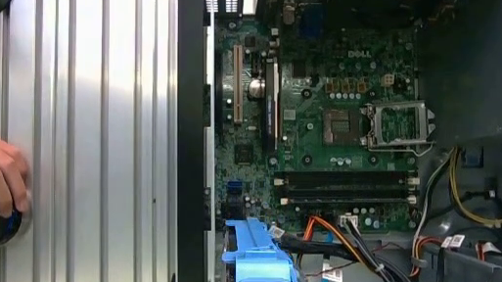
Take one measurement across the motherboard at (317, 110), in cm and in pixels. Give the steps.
Physical size ≈ 20.0 cm
Opposite edges: (315, 213), (320, 37)
Apparent size = sqrt((320 - 315)^2 + (213 - 37)^2) = 176 px
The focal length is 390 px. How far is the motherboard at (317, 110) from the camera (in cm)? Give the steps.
Depth = focal length * physical size / apparent size = 390 * 20.0 / 176 = 44.3 cm
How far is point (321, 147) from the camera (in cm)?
43.8
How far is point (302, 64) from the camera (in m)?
0.44
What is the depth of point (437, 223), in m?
0.44
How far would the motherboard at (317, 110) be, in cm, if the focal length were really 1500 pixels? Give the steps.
Depth = focal length * physical size / apparent size = 1500 * 20.0 / 176 = 170.5 cm
